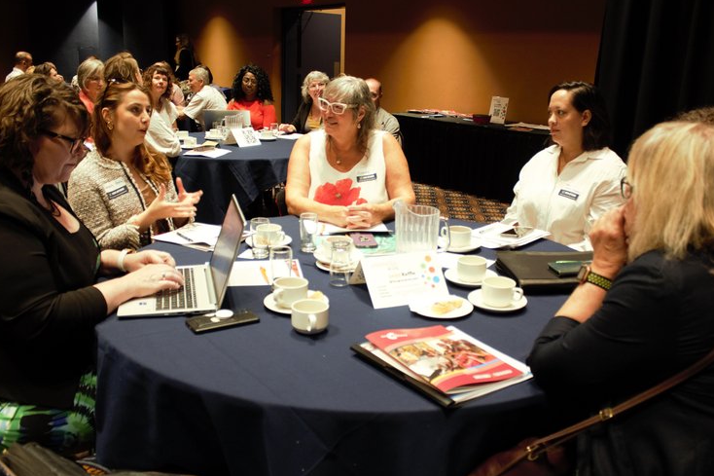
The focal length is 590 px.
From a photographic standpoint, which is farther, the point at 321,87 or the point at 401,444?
the point at 321,87

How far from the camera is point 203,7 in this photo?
13.1 metres

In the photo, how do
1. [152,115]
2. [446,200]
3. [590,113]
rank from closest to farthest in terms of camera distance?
[590,113]
[152,115]
[446,200]

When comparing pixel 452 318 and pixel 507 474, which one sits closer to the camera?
pixel 507 474

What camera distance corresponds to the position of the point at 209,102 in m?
7.53

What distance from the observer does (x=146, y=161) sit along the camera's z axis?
2771 mm

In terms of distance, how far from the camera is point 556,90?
3.05m

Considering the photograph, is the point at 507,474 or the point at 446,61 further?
the point at 446,61

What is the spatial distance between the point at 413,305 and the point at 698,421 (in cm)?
77

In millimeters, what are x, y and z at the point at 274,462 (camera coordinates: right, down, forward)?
(-173, 474, 1250)

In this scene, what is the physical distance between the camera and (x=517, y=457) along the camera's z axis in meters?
1.26

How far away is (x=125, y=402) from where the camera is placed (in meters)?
1.44

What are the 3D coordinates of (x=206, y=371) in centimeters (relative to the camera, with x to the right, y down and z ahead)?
(-34, 31, 136)

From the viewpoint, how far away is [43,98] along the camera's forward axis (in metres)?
1.65

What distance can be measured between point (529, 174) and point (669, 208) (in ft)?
6.44

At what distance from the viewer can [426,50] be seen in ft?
27.7

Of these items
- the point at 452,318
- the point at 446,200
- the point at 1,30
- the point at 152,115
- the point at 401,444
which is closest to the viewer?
the point at 401,444

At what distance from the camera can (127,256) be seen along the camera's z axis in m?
1.98

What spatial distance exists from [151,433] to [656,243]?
1218mm

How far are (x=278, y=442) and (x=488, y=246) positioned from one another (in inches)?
54.0

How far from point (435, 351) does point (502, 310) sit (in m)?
0.38

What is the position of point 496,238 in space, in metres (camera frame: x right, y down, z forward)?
(0.58, 0.00, 2.45)

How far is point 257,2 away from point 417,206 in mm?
10439
